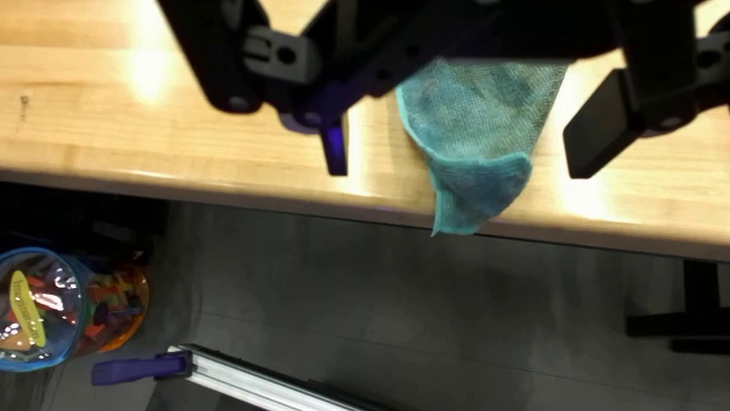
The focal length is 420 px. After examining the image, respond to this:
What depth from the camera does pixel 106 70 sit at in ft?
0.818

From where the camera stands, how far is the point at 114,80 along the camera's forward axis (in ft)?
0.812

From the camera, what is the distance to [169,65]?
0.243 meters

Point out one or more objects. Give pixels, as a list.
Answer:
- towel (473,123)

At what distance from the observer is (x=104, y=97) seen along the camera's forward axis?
24.6 cm

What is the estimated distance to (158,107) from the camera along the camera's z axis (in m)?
0.239

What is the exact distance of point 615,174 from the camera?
0.638ft

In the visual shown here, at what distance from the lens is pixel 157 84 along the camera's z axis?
0.242 meters

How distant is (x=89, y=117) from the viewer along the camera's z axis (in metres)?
0.246

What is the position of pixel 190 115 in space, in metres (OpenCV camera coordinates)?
(-0.100, -0.052, 0.235)

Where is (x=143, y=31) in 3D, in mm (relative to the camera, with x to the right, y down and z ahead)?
(-134, -105, 250)
